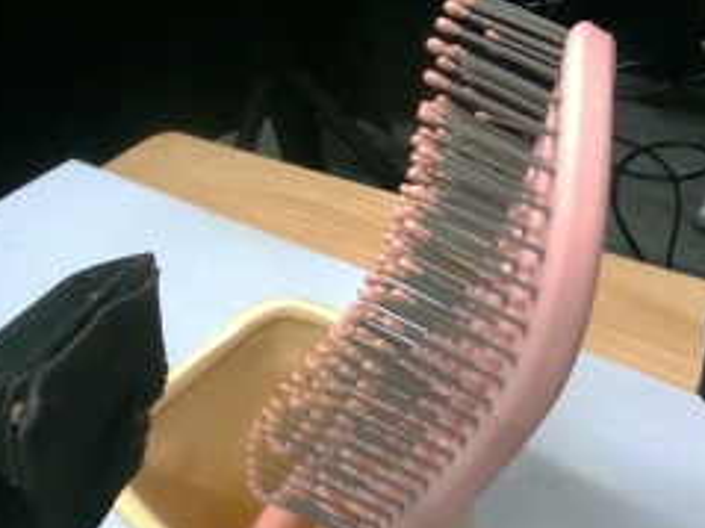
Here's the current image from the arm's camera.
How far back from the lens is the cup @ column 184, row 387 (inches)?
About 7.7 in.
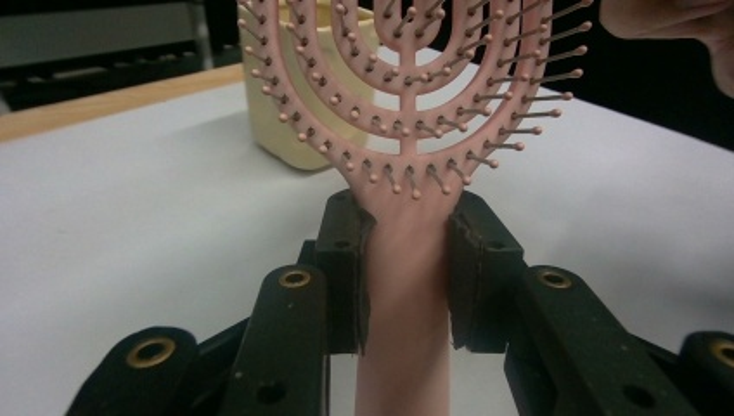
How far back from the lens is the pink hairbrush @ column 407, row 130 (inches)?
About 3.4 in.
